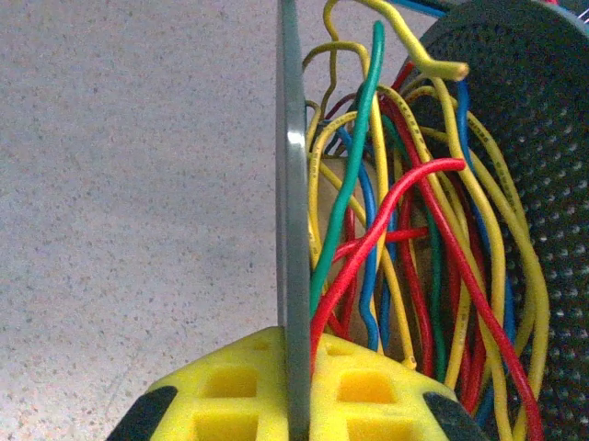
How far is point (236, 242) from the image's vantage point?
0.352 meters

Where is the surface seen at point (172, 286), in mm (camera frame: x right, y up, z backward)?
(-110, -60, -323)

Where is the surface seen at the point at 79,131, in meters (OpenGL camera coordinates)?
(-0.204, 0.084, -0.338)

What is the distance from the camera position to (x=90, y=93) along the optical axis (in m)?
0.352

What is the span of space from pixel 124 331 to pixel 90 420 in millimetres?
69

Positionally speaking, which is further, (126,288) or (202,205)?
(202,205)

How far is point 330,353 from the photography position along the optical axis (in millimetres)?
79

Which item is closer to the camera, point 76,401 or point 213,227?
point 76,401

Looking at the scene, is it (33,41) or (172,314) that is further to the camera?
(33,41)

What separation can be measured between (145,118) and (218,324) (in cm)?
21.8

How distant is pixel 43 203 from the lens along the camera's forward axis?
31.2 centimetres

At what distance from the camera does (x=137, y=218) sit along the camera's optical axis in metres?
0.331

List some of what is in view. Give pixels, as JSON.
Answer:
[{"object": "cables", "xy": [433, 168]}]

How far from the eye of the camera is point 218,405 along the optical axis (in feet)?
0.195

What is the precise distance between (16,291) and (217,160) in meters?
0.207

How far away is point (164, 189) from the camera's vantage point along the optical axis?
346 mm

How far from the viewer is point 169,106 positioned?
14.65 inches

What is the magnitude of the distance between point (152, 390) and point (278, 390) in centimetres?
2.2
